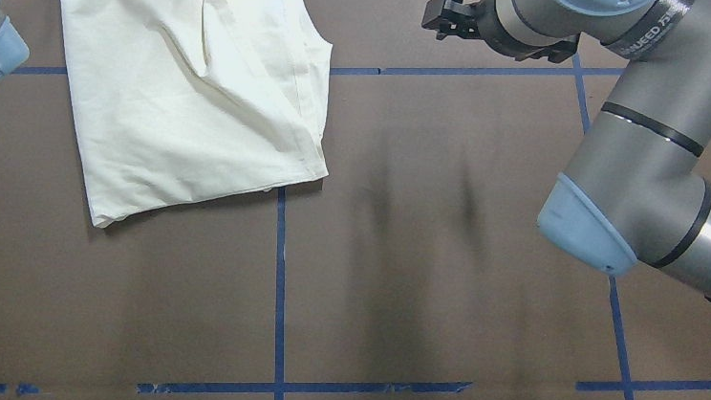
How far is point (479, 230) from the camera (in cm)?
82.4
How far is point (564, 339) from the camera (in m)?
0.78
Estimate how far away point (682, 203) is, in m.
0.47
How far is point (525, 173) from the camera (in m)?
0.85
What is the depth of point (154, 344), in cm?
77.2
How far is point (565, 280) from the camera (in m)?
0.80
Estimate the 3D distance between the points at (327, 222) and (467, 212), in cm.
17.5
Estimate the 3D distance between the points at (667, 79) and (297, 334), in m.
0.48
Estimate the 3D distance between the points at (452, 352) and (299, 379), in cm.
17.9
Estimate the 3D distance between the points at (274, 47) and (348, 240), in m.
0.28
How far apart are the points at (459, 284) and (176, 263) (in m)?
0.34
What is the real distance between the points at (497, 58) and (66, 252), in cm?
61.2
